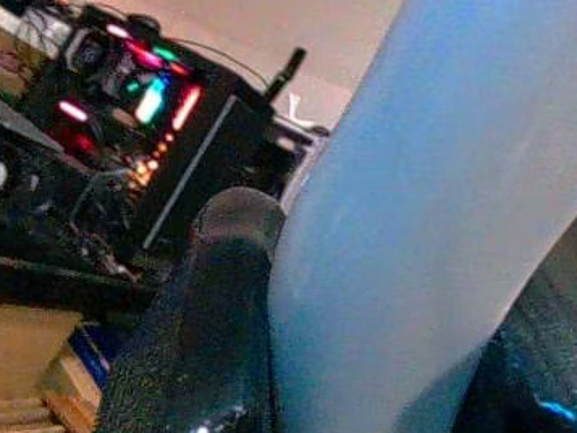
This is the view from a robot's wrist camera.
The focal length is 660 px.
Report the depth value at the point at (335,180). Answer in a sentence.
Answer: The point at (335,180) has a depth from the camera of 6.1cm.
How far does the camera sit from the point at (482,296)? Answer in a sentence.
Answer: The camera's distance to the point at (482,296) comes out to 6.2cm.
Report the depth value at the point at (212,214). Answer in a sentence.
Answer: From the lens, the point at (212,214) is about 8.2cm away.
